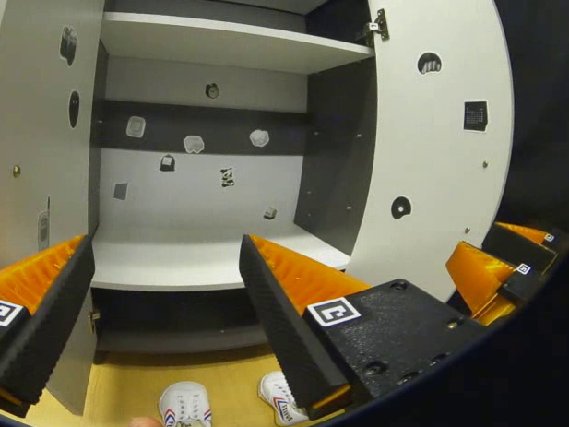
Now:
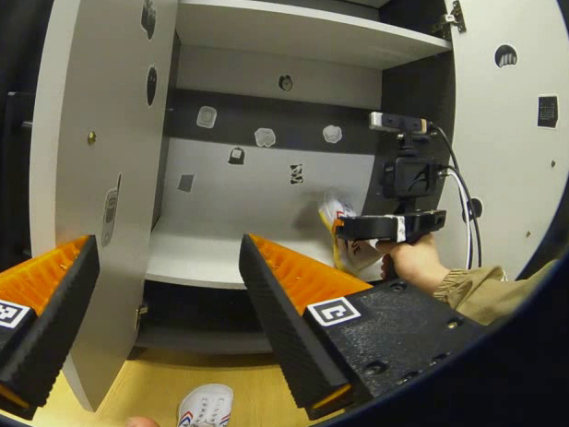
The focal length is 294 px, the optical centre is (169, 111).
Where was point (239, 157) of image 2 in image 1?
[170, 164]
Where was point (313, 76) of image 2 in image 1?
[238, 83]
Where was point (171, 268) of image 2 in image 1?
[116, 275]
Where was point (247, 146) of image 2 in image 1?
[177, 153]
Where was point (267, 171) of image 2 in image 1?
[199, 177]
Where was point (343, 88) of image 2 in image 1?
[269, 94]
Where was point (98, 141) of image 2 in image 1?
[23, 173]
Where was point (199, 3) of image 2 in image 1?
[123, 19]
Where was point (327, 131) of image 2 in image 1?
[254, 135]
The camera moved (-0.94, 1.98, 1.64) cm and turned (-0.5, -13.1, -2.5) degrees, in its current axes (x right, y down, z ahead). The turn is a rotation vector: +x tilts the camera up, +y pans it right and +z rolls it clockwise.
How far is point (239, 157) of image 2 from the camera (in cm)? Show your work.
In image 1: (170, 164)
Lens distortion: too large to triangulate
Depth ~ 63.1 cm
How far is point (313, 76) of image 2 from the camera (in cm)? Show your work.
In image 1: (238, 83)
Lens distortion: too large to triangulate
Depth ~ 60.4 cm
